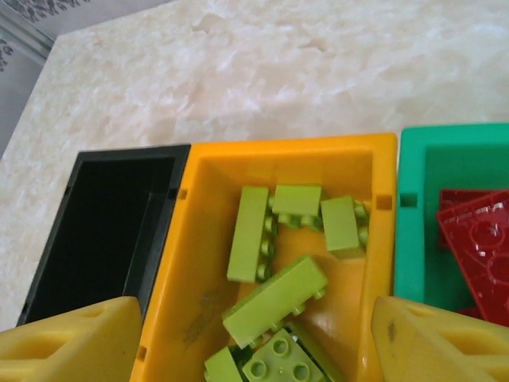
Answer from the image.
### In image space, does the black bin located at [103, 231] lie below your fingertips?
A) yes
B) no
B

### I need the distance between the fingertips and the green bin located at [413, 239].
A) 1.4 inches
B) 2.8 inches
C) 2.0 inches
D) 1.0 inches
B

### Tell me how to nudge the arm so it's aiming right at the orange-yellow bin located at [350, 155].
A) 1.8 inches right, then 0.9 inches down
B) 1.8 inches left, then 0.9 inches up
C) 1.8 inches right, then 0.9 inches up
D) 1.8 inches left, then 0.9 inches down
C

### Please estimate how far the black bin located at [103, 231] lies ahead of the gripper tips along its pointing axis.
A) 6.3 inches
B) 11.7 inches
A

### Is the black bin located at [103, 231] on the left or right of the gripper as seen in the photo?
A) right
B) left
B

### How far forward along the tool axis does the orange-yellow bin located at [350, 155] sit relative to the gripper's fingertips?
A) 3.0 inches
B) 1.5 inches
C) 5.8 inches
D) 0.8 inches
A

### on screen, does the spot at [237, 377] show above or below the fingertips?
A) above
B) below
B

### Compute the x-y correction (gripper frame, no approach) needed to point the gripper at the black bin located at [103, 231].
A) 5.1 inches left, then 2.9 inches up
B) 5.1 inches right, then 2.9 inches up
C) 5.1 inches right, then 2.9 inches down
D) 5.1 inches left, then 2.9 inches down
D

